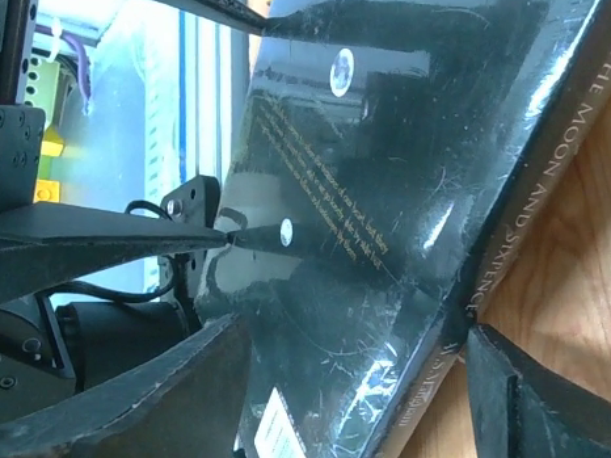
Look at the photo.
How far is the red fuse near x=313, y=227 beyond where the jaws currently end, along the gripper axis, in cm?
I can't tell, because I don't see any red fuse.

Give me the range from the camera to the black book near x=378, y=146. Answer in cm.
~15.7 centimeters

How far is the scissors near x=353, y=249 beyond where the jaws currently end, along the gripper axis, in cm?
I don't see the scissors anywhere in the frame.

